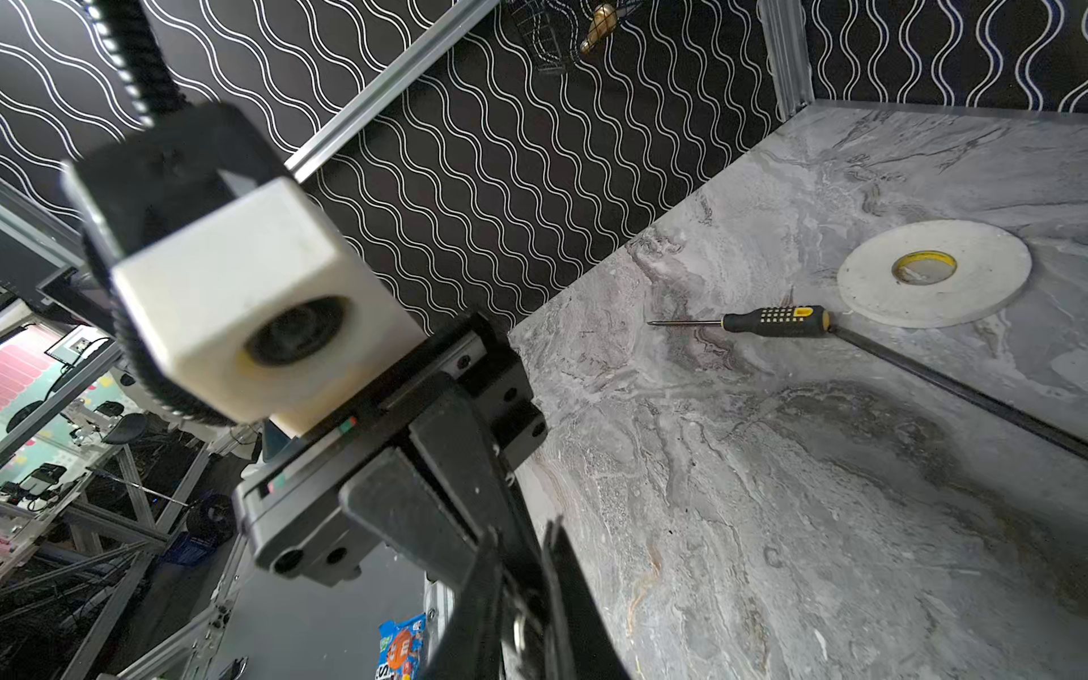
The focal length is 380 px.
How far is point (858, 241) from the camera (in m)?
0.408
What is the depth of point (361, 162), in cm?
56.5
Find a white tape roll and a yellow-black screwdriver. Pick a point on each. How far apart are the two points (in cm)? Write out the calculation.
White tape roll: pixel (889, 270), depth: about 36.0 cm
Yellow-black screwdriver: pixel (772, 322), depth: about 38.0 cm
Difference across the image: about 10.8 cm
Depth difference = 38.0 - 36.0 = 2.0 cm
Distance = sqrt(difference across the image^2 + depth difference^2) = sqrt(10.8^2 + 2.0^2) = 11.0 cm
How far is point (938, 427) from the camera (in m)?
0.279
